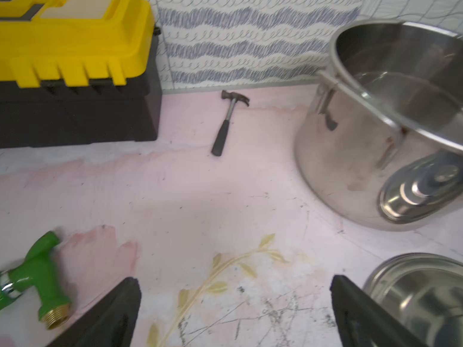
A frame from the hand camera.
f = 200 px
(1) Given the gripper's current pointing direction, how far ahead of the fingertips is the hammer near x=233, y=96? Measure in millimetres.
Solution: 397
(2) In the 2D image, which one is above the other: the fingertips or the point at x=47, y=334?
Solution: The fingertips.
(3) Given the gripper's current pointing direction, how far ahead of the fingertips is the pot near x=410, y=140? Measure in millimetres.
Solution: 106
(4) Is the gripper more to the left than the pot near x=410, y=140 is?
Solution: Yep.
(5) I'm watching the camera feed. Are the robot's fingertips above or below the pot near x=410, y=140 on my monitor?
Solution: Below.
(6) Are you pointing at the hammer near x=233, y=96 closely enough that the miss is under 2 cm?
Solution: Nope.
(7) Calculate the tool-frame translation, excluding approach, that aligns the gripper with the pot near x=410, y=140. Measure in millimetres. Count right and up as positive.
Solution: [154, 33]
